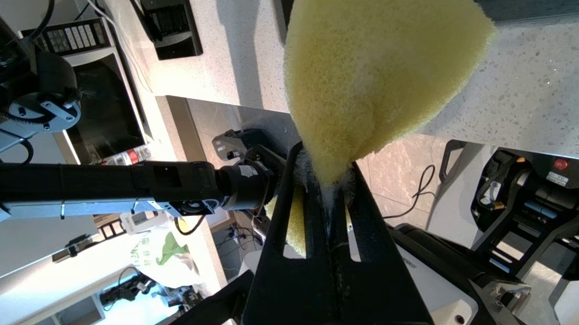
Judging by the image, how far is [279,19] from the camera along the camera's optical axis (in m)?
0.507

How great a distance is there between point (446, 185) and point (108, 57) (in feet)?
4.023

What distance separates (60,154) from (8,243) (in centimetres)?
40.6

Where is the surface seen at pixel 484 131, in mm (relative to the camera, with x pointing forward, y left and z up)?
(318, -174, 27)

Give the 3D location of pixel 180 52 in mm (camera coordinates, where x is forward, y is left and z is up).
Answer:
(842, 262, 263)

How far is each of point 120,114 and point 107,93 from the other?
0.095 metres

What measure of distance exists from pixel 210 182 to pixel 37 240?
1288 millimetres

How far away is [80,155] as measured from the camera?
1.290 meters

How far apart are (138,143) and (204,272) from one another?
0.645 m

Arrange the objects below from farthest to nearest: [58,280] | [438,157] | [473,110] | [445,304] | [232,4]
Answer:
[58,280] → [438,157] → [232,4] → [445,304] → [473,110]

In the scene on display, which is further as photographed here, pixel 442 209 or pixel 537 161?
pixel 442 209

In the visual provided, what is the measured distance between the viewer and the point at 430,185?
1197mm

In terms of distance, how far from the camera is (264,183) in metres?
0.685

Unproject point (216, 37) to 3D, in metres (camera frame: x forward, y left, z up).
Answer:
(0.666, 0.137, 0.235)

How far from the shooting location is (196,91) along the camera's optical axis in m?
0.845

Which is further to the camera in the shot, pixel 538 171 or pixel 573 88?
pixel 538 171

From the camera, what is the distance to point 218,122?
3.001m

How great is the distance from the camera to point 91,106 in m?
1.263

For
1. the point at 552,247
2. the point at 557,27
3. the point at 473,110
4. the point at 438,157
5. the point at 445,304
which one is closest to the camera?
the point at 557,27

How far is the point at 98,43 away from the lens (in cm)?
120.8

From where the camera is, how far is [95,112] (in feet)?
4.184

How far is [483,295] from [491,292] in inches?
3.25

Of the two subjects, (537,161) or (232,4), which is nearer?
(232,4)
